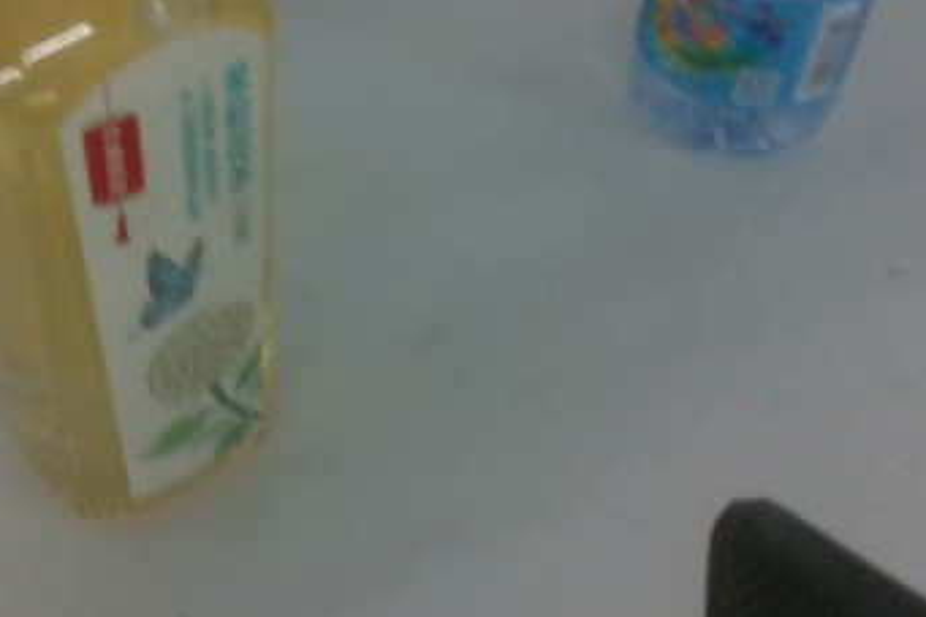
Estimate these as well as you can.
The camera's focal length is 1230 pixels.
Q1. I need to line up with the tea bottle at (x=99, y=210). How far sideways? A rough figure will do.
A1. 4 cm to the left.

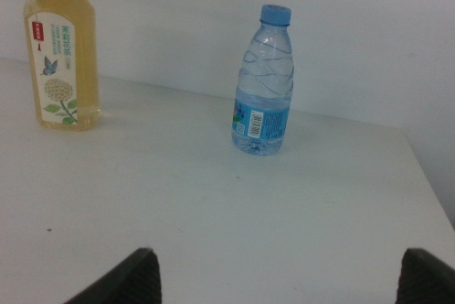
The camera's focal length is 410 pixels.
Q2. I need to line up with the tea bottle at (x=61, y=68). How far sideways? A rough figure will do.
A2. 21 cm to the left.

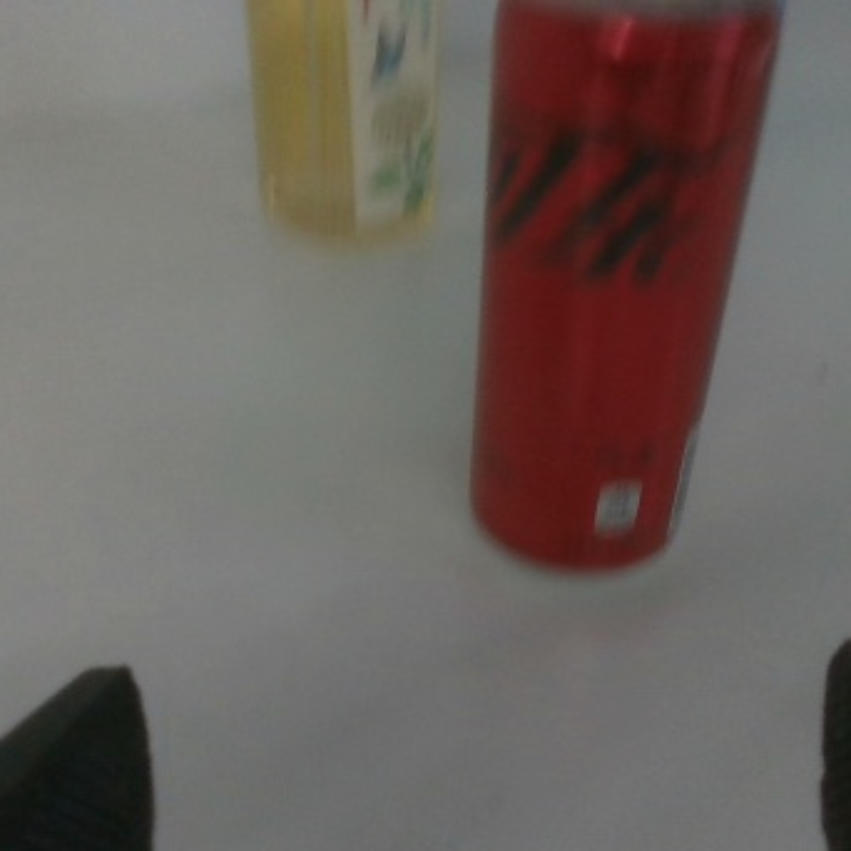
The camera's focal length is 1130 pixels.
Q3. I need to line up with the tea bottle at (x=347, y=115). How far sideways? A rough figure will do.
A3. 4 cm to the left.

